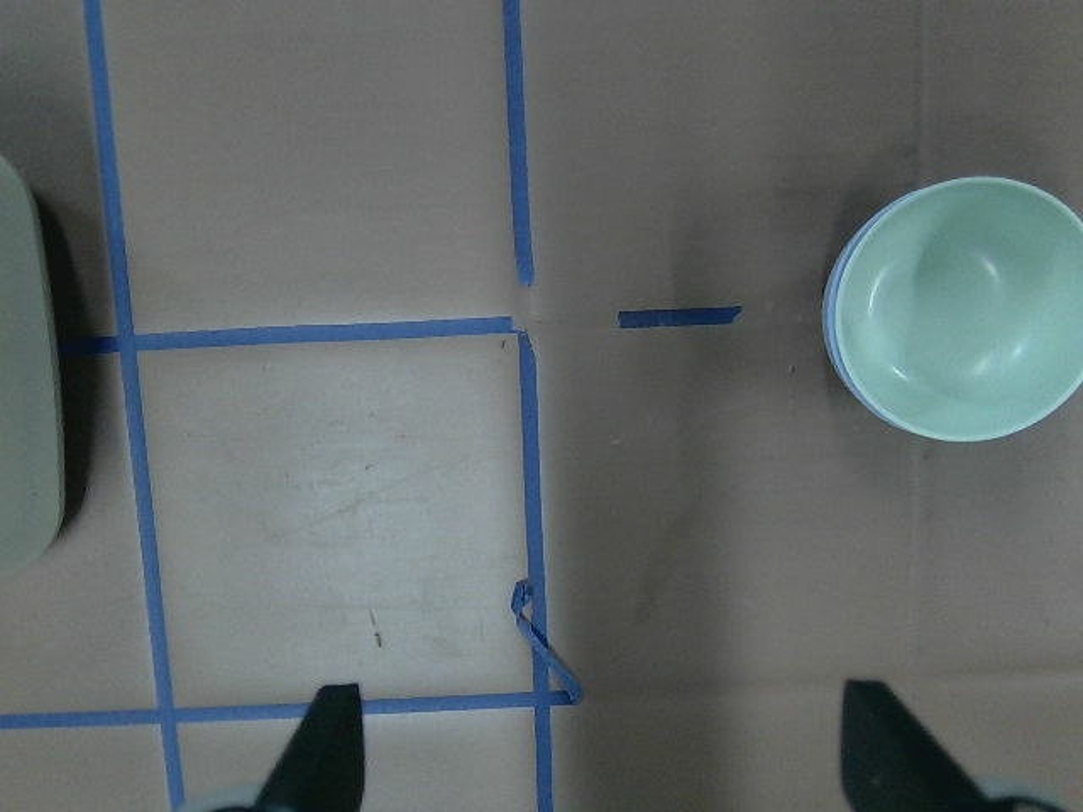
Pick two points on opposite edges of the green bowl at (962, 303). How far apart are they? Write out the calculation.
Real span: about 13.8 cm
Edge pixels: (952, 180), (952, 440)
Apparent span = 440 - 180 = 260 px
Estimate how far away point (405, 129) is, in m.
0.456
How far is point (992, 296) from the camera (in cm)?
45.7
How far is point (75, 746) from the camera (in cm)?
50.3
